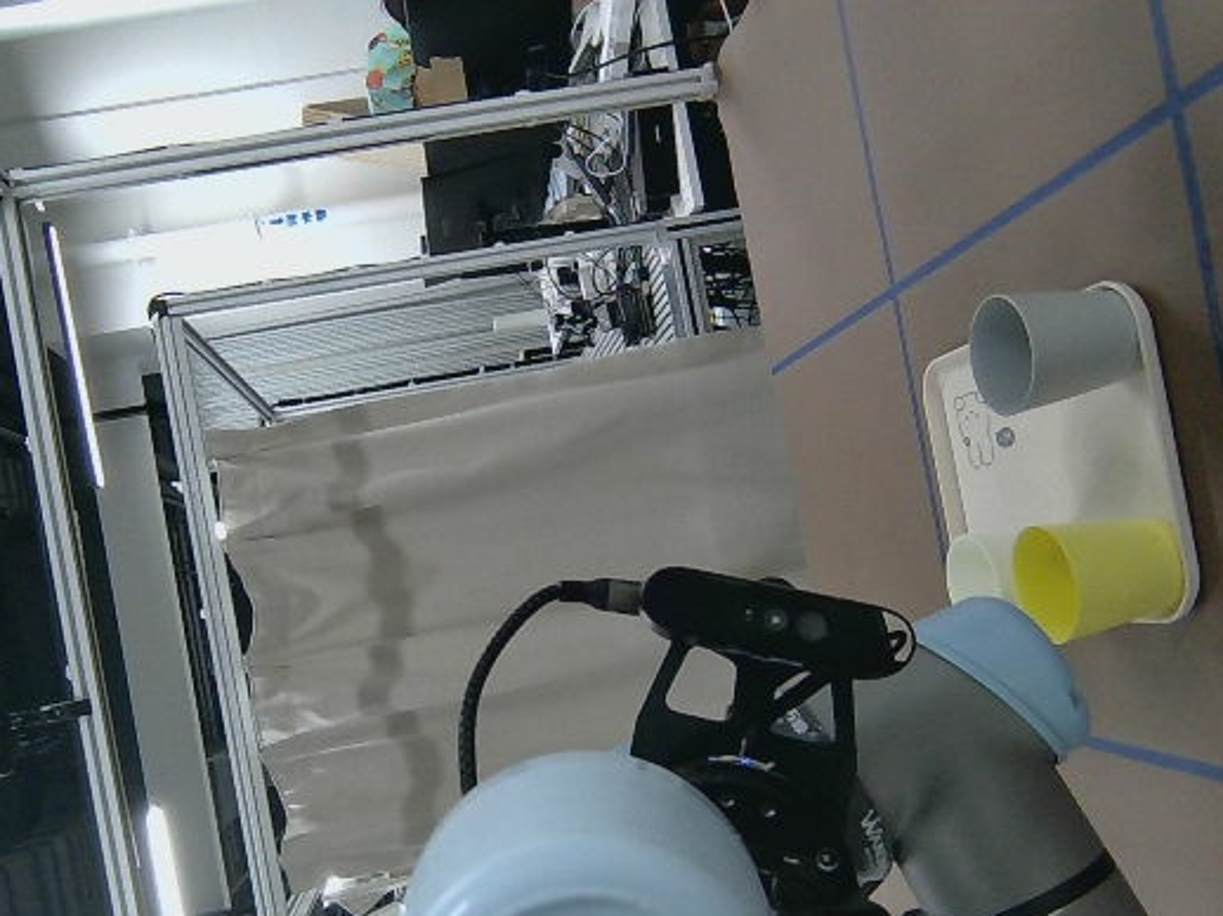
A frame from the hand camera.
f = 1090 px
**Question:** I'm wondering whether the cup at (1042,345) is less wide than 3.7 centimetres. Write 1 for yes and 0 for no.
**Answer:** 0

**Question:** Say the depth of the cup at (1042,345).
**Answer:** 0.651 metres.

